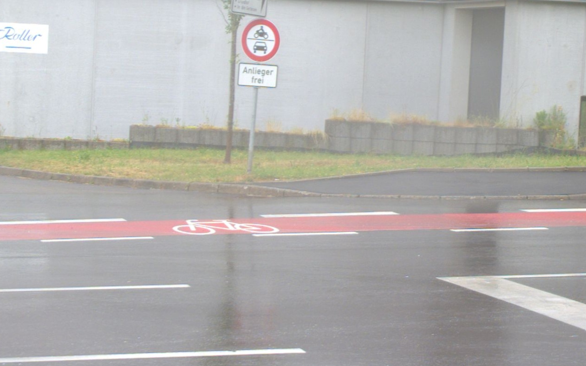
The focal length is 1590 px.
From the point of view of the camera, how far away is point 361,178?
2129cm

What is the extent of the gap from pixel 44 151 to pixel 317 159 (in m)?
5.04

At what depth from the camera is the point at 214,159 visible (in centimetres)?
2612

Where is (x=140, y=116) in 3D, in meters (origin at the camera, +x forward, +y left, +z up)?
(33.69, 3.23, 1.40)

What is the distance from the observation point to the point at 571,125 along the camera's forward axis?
2964 cm

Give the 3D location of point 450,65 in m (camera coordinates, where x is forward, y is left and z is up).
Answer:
(34.70, -3.44, 2.54)

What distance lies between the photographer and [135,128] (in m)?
33.7

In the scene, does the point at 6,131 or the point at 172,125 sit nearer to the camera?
the point at 172,125

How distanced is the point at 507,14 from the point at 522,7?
234 centimetres

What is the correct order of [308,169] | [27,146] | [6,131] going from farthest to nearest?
[6,131], [27,146], [308,169]

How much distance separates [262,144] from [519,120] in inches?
196

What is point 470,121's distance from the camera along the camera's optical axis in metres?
34.1

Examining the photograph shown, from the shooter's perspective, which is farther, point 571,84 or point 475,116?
point 475,116

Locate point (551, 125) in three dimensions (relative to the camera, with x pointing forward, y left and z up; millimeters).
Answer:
(29848, -4835, 1060)

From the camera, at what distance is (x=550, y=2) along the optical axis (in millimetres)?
29758

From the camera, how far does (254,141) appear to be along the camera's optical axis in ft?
94.1

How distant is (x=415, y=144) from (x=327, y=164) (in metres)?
4.79

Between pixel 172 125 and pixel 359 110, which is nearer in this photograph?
pixel 172 125

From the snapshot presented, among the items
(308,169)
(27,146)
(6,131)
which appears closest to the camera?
(308,169)

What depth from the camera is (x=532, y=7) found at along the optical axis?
97.6 ft

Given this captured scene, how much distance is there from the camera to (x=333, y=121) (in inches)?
1354

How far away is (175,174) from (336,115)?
12.4m

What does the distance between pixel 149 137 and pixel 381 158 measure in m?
4.74
